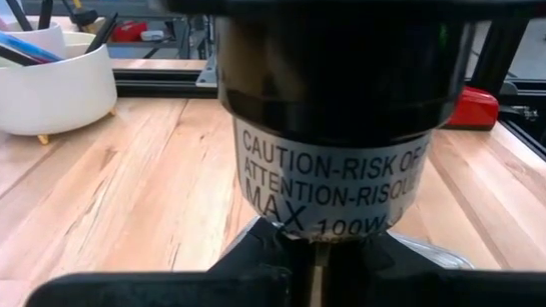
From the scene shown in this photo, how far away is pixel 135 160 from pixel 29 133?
0.441ft

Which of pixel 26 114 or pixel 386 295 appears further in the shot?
pixel 26 114

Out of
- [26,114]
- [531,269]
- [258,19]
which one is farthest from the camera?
[26,114]

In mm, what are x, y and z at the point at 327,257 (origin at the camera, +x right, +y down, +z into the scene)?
(13, 25, 76)

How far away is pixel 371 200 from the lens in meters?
0.065

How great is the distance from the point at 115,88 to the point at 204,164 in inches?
7.47

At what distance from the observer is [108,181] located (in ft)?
1.075

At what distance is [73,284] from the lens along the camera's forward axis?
0.035 m

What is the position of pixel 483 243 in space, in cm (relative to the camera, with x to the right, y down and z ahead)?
(17.5, 7.5, 26.4)

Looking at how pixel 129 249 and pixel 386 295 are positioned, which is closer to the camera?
pixel 386 295

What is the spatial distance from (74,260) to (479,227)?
0.336 meters

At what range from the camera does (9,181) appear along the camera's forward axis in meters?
0.327

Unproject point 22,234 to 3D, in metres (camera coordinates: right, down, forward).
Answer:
(-0.208, 0.068, 0.272)

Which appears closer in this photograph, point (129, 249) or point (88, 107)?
point (129, 249)

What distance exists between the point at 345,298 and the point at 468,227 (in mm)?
259

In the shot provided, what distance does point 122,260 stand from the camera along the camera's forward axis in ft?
0.825

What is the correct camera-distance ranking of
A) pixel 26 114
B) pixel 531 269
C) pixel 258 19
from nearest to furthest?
pixel 258 19
pixel 531 269
pixel 26 114

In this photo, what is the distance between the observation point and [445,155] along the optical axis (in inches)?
14.30

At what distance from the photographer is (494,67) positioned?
0.444m

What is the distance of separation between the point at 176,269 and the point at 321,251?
0.655 feet

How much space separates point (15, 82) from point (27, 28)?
0.072 metres

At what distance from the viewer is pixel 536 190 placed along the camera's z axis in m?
0.316

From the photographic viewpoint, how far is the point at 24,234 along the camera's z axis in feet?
0.892
